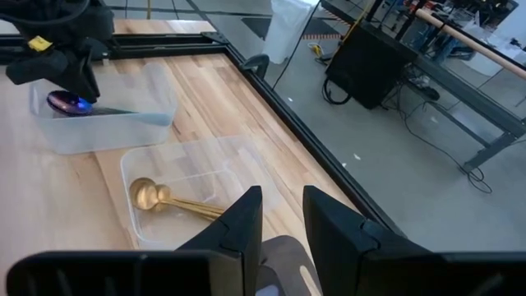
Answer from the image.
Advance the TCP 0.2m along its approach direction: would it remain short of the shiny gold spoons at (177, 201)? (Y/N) Y.
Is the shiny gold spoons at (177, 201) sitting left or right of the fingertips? Left, judging by the image.
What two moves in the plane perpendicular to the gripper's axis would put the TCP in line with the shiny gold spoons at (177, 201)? Shift 0.138m to the left and 0.161m down.
